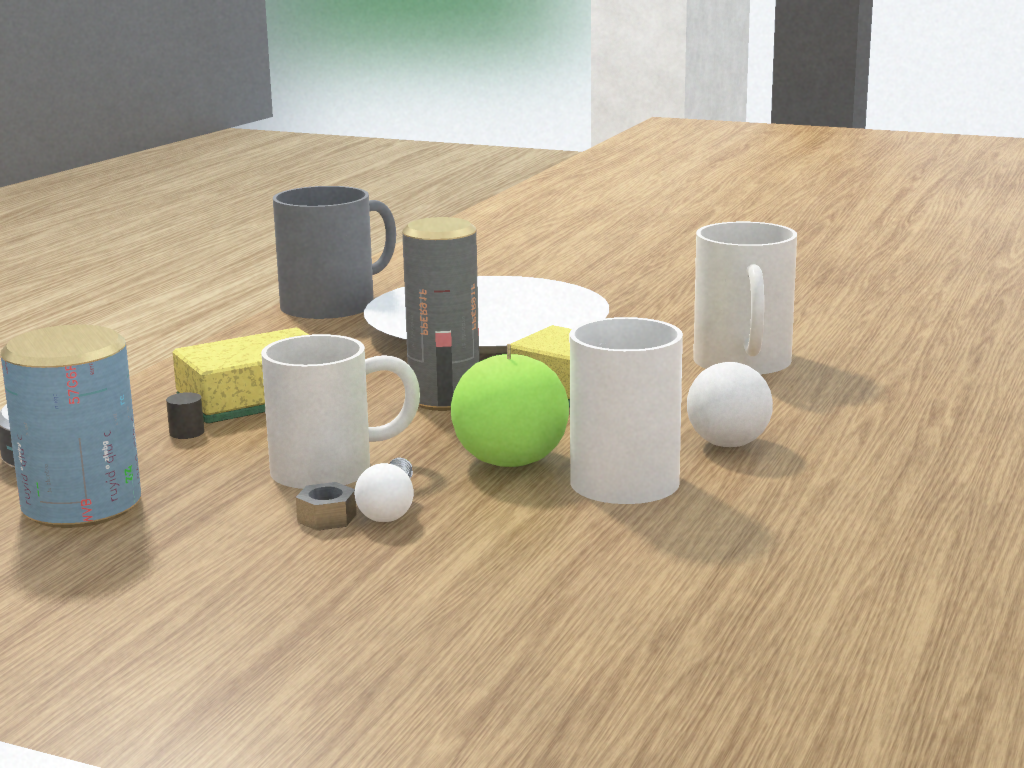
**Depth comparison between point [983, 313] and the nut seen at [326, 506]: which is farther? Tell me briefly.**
Point [983, 313] lies farther out.

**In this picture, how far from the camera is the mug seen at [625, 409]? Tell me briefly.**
Estimated at 96.4 cm.

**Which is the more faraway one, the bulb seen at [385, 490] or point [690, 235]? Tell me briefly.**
The more distant is point [690, 235].

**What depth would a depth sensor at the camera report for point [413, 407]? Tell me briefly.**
104.8 cm or so.

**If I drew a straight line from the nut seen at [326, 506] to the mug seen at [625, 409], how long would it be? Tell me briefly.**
Roughly 19.1 cm in a straight line.

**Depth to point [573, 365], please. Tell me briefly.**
Point [573, 365] sits about 98.0 cm away.

